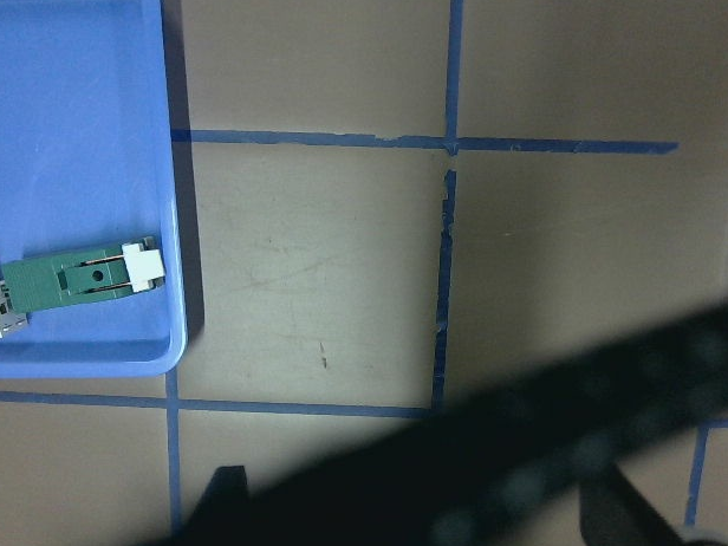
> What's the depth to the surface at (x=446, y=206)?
46.1 cm
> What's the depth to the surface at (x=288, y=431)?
50.1 cm
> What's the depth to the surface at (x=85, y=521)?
52.4 cm
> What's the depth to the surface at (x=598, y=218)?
45.9 cm
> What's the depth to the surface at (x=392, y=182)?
45.9 cm
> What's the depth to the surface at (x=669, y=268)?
46.4 cm
